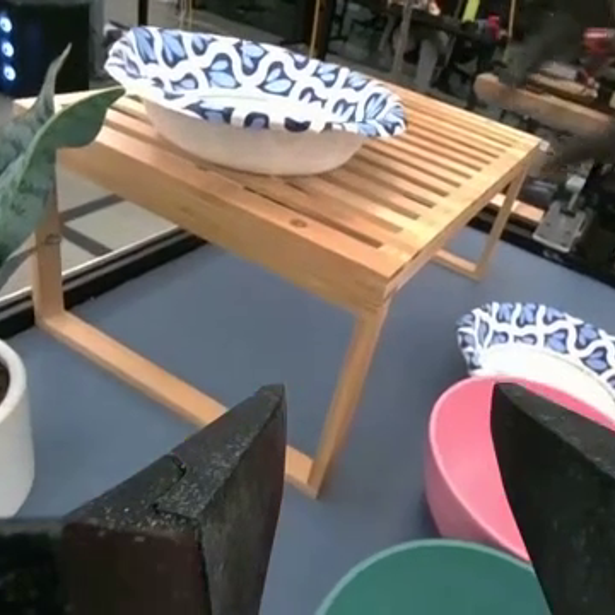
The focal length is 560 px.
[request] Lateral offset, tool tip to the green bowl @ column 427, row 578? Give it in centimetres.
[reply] 3 centimetres right
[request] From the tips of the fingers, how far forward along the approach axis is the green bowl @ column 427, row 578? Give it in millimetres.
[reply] 105 millimetres
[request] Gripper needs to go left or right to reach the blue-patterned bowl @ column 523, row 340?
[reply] right
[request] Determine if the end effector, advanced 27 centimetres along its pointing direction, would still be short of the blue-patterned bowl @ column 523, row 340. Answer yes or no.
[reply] yes
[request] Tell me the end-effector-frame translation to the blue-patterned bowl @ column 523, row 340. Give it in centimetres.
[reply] 16 centimetres right / 15 centimetres down / 39 centimetres forward
